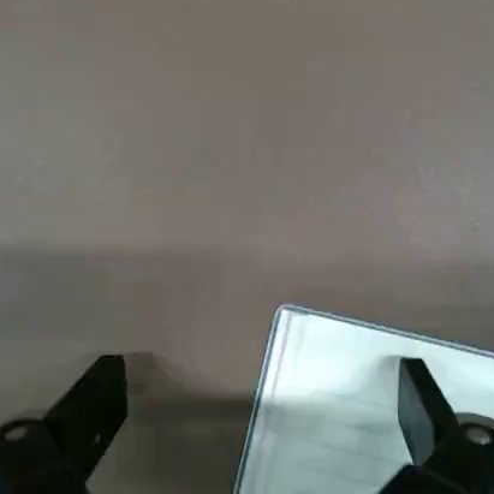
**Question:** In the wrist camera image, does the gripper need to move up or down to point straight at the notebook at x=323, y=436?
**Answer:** Down

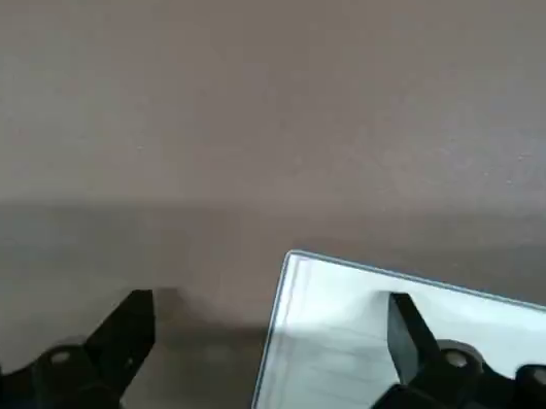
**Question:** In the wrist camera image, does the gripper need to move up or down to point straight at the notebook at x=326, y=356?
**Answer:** Down

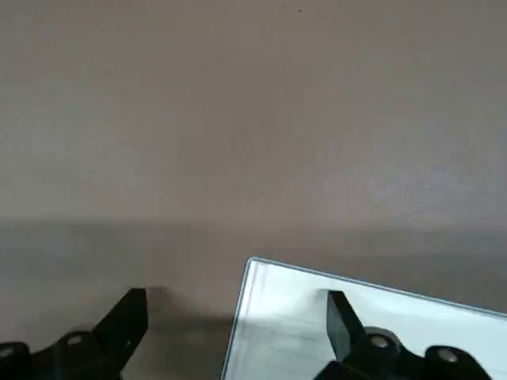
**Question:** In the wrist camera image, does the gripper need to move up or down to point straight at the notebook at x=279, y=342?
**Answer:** Down

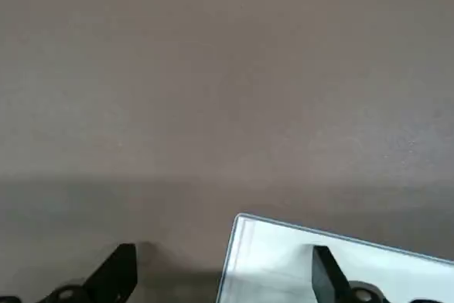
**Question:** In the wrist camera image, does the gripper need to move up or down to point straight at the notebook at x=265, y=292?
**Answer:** Down

